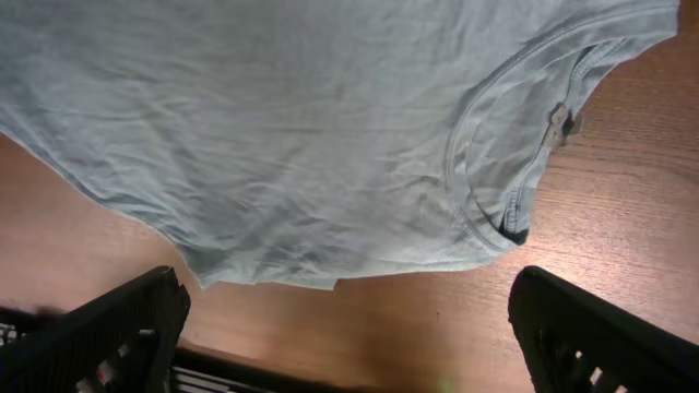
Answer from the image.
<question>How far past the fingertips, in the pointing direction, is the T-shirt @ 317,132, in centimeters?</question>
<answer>22.6 cm from the fingertips.</answer>
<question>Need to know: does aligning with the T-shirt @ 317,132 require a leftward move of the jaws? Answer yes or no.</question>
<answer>yes</answer>
